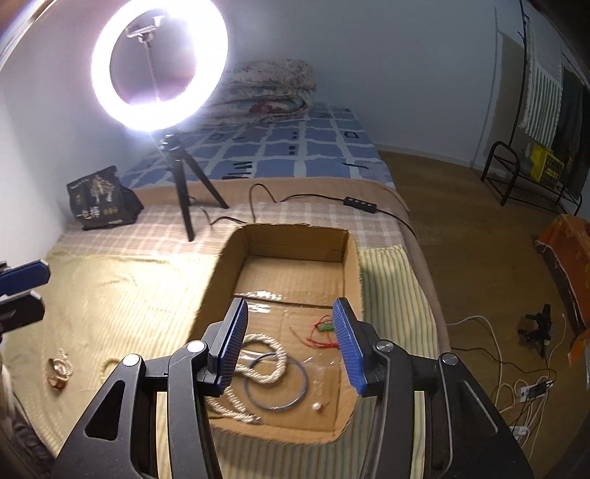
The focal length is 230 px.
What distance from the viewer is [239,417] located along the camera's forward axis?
0.608ft

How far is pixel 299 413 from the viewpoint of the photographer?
0.194 metres

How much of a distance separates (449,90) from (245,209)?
1683 millimetres

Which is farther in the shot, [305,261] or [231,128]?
[231,128]

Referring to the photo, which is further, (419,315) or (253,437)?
(419,315)

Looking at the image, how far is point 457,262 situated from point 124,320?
1064 mm

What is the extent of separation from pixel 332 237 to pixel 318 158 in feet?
1.410

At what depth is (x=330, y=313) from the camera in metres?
0.282

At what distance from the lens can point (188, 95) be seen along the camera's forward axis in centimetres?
26.6

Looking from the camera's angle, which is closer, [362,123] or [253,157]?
[253,157]

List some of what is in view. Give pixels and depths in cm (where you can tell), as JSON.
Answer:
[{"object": "pearl rope necklace", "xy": [258, 363]}, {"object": "black bag", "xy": [101, 199], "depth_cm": 41.2}, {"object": "black tripod", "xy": [184, 192], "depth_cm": 38.2}, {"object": "inline remote", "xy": [359, 203], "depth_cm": 44.5}, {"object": "gold-coloured ornament", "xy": [59, 370]}, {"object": "cardboard box", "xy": [291, 236], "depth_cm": 32.6}]

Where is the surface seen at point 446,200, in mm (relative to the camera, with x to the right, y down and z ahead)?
(881, -247, 1039)

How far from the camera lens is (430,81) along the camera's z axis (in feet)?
3.348

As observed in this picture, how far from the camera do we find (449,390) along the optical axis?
1.84 inches

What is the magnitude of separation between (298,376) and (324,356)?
1.51 inches

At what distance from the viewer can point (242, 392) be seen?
0.698ft

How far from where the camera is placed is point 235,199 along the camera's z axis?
0.488 m

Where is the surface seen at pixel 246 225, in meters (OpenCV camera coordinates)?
(-0.063, -0.028, 0.324)
